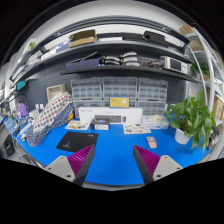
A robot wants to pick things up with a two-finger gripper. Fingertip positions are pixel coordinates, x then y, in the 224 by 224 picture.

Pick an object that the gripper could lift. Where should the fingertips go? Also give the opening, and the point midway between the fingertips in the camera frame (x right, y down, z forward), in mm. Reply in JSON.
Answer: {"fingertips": [[146, 143], [157, 142]], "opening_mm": 77, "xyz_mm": [251, 200, 490]}

